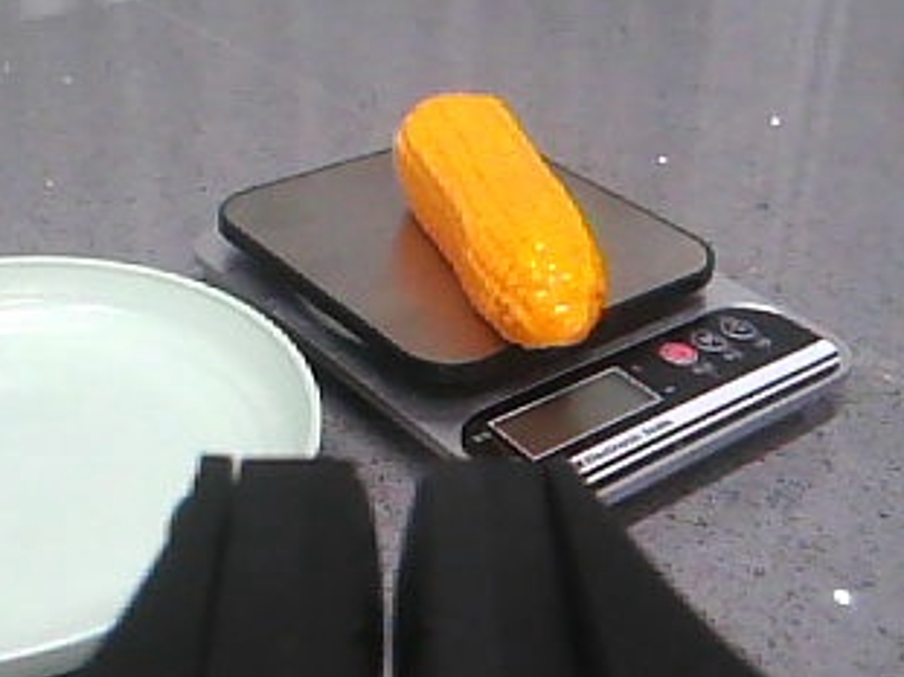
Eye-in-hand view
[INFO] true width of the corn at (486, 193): 44 mm
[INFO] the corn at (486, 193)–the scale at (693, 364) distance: 86 mm
